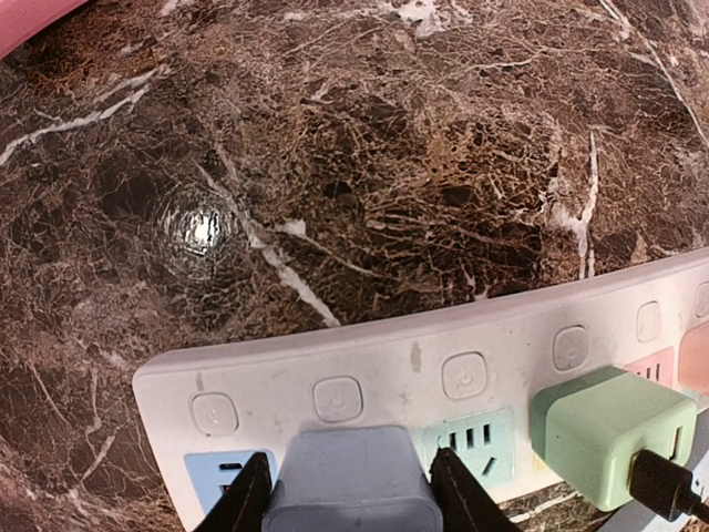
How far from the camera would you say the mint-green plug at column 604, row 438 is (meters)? Approximately 0.077 m
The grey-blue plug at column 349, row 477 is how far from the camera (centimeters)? Approximately 8.5 cm
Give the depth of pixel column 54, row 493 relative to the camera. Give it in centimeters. Approximately 14.7 cm
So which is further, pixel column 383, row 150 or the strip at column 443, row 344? Pixel column 383, row 150
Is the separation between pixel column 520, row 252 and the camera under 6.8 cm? No
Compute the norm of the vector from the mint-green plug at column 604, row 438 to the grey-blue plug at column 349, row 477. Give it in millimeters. Approximately 68 mm
